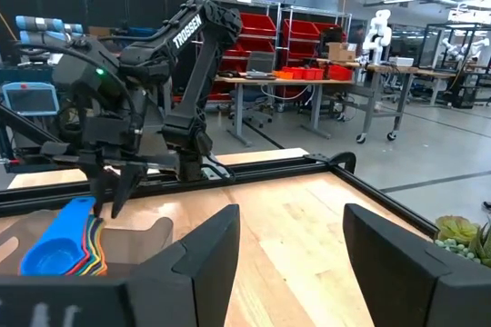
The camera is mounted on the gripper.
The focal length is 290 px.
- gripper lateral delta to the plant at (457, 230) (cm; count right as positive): +27
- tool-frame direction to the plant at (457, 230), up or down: down
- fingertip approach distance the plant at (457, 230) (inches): 10
